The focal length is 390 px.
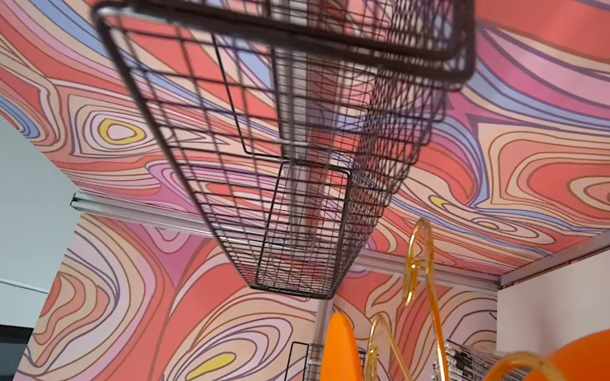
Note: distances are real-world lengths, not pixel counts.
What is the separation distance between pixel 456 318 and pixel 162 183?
0.674 metres

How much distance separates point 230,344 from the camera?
0.821 m

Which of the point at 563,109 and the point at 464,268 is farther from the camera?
the point at 464,268

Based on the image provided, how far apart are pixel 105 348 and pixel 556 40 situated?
0.898 metres

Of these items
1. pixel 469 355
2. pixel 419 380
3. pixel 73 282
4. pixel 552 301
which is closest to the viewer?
pixel 469 355

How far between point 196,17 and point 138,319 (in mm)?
868

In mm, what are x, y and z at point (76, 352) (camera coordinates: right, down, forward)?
(-443, 305, 825)

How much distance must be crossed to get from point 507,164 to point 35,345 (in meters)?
0.918

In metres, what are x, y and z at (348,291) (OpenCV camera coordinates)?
(0.100, 0.214, 0.857)

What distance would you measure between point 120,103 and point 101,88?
0.091 ft

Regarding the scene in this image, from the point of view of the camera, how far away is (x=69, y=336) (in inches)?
32.92

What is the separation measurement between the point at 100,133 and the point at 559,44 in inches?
25.26

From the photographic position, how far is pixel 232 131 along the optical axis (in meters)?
0.559

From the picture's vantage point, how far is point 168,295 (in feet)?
2.825

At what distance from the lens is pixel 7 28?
0.492 m

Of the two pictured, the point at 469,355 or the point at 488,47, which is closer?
the point at 488,47

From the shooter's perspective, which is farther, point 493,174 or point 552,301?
point 552,301

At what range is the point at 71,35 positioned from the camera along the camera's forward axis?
471mm

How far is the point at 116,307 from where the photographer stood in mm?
856

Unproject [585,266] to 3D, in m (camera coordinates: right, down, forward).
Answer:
(0.422, 0.107, 0.528)

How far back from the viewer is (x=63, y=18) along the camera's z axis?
45.1 cm

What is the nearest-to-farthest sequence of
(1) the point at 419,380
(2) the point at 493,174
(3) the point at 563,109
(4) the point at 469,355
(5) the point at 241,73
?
(3) the point at 563,109 < (5) the point at 241,73 < (2) the point at 493,174 < (4) the point at 469,355 < (1) the point at 419,380

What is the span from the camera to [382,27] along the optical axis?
1.074 ft
